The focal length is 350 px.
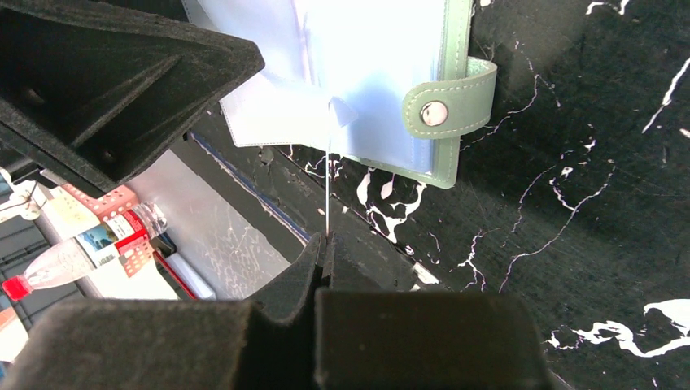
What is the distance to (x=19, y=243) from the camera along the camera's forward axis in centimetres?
220.0

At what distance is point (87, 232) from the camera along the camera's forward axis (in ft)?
1.831

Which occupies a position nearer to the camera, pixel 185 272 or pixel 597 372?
pixel 597 372

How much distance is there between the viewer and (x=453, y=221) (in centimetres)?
18.9

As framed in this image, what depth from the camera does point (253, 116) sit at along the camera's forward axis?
0.214 metres

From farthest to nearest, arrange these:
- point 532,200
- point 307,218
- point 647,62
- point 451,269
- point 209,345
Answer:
point 307,218, point 451,269, point 532,200, point 647,62, point 209,345

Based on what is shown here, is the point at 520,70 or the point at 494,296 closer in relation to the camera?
the point at 494,296

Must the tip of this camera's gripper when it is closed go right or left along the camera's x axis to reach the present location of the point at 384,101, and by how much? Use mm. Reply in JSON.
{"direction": "right", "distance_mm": 27}

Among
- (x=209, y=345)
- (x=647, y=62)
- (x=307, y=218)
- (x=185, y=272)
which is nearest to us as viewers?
(x=209, y=345)

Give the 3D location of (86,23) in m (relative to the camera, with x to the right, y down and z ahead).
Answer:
(-0.078, -0.053, 0.106)

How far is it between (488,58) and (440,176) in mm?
58

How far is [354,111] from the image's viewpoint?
0.190m

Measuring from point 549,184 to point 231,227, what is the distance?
0.351 m

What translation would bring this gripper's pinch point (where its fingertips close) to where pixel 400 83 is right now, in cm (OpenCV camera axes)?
(3.3, -7.1, 1.4)

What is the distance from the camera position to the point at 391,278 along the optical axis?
249 millimetres

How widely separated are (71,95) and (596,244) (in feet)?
0.677

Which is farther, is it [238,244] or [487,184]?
[238,244]

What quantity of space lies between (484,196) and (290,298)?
12.4cm

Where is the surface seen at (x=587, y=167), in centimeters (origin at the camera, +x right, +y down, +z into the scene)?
(9.2, -1.2, 13.3)

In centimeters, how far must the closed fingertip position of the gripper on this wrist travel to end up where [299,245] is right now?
17.4

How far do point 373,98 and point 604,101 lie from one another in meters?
0.096

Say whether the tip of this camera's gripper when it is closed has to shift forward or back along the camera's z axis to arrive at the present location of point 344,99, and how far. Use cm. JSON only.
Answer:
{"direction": "forward", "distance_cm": 4.1}

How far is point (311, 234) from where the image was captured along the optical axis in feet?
0.982

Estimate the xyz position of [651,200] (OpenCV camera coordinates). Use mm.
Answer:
(109, 1, 124)

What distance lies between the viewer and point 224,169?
34.9cm

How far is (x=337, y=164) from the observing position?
0.232 m

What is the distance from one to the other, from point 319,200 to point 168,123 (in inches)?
5.48
